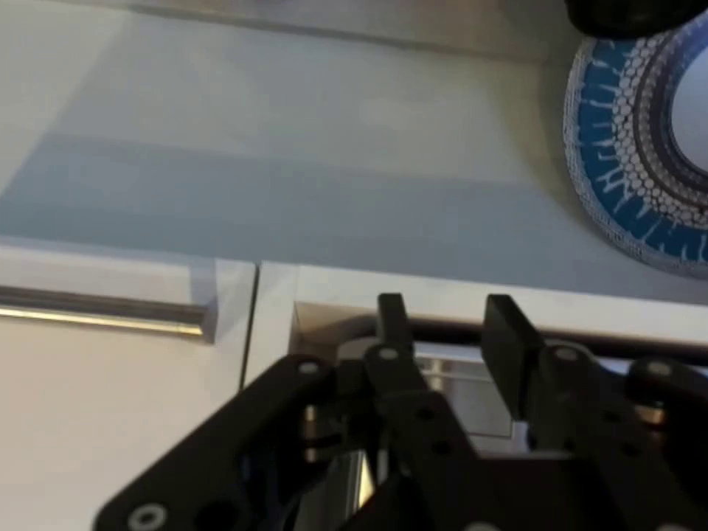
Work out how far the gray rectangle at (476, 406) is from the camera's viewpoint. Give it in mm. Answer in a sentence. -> The gray rectangle at (476, 406) is at a depth of 277 mm.
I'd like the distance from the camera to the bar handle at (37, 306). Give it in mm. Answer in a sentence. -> In this image, the depth of the bar handle at (37, 306) is roughly 246 mm.
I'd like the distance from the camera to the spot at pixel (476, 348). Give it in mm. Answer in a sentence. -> The distance from the camera to the spot at pixel (476, 348) is 289 mm.
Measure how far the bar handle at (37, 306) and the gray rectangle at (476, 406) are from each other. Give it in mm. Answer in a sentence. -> The real-world distance between the bar handle at (37, 306) and the gray rectangle at (476, 406) is approximately 216 mm.
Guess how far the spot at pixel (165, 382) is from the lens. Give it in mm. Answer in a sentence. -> The range from the camera to the spot at pixel (165, 382) is 263 mm.
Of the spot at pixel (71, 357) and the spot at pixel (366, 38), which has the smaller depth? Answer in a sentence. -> Comparing the spot at pixel (71, 357) with the spot at pixel (366, 38), the nearer to the camera is the spot at pixel (71, 357).
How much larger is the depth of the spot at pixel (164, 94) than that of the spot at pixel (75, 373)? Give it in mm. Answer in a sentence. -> Relative to the spot at pixel (75, 373), the spot at pixel (164, 94) is further back by 439 mm.
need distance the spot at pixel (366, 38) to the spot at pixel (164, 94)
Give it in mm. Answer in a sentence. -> The spot at pixel (366, 38) and the spot at pixel (164, 94) sit about 275 mm from each other.
